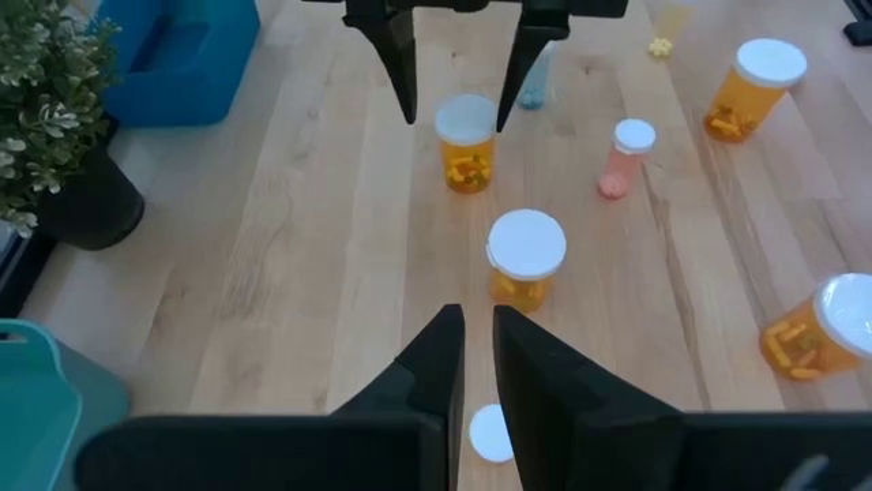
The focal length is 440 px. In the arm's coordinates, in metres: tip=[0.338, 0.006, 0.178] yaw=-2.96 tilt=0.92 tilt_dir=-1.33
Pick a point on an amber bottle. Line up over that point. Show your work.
Amber bottle: at (525, 259)
Spot straight below the gripper: (481, 426)
Error right in the picture ~ 0.028 m
Error up in the picture ~ 0.087 m
Picture right, in the arm's axes = (cos(yaw), sin(yaw)) = (cos(-2.96), sin(-2.96)) = (-0.984, -0.181)
Picture up, in the arm's axes = (-sin(yaw), cos(yaw)) = (0.181, -0.984)
Move = error right * picture right + error up * picture up = 0.028 * (-0.984, -0.181) + 0.087 * (0.181, -0.984) = (-0.012, -0.091) m
Goal = tip + move = (0.338, 0.006) + (-0.012, -0.091) = (0.326, -0.085) m
Length of the move = sqrt((-0.012)**2 + (-0.091)**2) = 0.092 m
Lined up before the move (within 0.02 m)? 0.092 >= 0.02, so no
